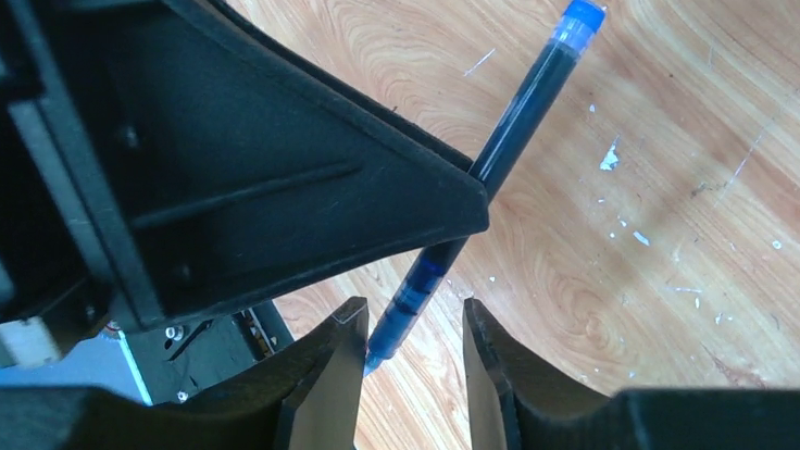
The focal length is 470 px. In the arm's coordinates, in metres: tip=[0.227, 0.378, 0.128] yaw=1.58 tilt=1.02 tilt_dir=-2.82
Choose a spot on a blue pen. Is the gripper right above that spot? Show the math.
Blue pen: at (583, 15)
Going straight down, the gripper lands at: (415, 310)
Offset right in the picture ≈ 0.057 m
Offset up in the picture ≈ 0.072 m
Picture right, in the arm's axes = (cos(yaw), sin(yaw)) = (cos(1.58), sin(1.58)) = (-0.009, 1.000)
Picture up, in the arm's axes = (-sin(yaw), cos(yaw)) = (-1.000, -0.009)
Move = offset right × picture right + offset up × picture up = 0.057 × (-0.009, 1.000) + 0.072 × (-1.000, -0.009) = (-0.073, 0.056) m
New position = tip + move = (0.227, 0.378) + (-0.073, 0.056) = (0.154, 0.434) m
Length of the move = √((-0.073)² + 0.056²) = 0.092 m
Lined up (within 0.02 m)? 0.092 ≥ 0.02, so no
